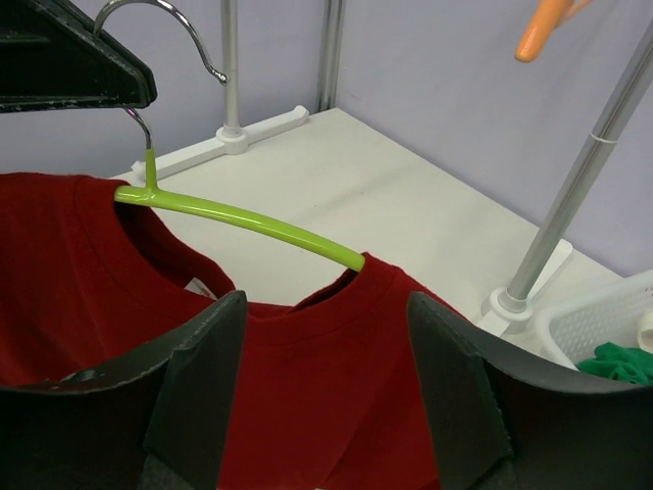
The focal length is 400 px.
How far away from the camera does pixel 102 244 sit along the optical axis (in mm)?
191

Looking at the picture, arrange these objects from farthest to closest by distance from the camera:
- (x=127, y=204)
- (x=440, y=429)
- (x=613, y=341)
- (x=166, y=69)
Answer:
(x=166, y=69) > (x=613, y=341) > (x=127, y=204) > (x=440, y=429)

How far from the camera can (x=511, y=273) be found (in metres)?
0.58

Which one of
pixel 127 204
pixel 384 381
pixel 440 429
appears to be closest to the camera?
pixel 440 429

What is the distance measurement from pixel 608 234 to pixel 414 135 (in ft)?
1.25

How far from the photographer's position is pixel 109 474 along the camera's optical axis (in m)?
0.06

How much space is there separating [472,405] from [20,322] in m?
0.23

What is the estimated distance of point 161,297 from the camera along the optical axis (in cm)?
20.6

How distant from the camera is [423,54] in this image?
70.2 centimetres

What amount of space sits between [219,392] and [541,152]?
0.66 m

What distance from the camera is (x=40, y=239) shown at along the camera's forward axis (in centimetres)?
19.3

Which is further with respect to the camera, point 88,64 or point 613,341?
point 613,341

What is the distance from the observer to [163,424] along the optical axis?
0.08 metres

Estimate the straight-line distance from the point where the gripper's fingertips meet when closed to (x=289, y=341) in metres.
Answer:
0.07

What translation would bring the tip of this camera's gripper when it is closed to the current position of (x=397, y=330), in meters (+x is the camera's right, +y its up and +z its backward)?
(0.036, -0.022, -0.054)

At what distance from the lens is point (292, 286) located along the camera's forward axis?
0.52 meters

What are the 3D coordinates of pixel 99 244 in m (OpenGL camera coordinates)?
(-0.111, 0.002, -0.191)

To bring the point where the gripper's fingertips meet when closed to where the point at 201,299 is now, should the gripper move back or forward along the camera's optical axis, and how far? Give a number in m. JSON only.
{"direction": "forward", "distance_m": 0.062}

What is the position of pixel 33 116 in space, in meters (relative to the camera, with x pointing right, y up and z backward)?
(-0.427, 0.190, -0.567)

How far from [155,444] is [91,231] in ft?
0.49

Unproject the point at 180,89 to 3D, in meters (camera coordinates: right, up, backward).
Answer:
(-0.260, 0.277, -0.687)

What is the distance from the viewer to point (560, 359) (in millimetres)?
356

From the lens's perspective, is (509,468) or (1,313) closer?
(509,468)

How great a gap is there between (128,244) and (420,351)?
0.483 ft

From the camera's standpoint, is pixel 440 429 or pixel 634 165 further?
pixel 634 165

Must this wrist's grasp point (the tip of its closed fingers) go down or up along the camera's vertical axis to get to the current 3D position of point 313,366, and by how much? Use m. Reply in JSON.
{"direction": "down", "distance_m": 0.044}

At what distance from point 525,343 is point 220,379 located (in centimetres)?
47.7
